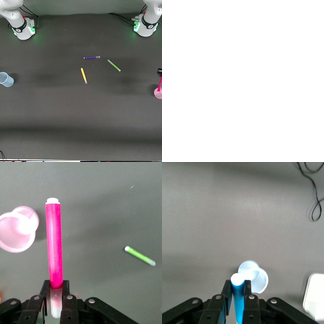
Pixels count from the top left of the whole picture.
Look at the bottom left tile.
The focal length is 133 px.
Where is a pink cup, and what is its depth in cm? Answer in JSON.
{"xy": [15, 230], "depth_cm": 38.2}
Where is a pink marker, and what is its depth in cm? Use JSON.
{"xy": [54, 245], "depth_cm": 13.5}
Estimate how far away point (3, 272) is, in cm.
45.0
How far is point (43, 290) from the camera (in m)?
0.136
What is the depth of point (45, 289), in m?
0.136
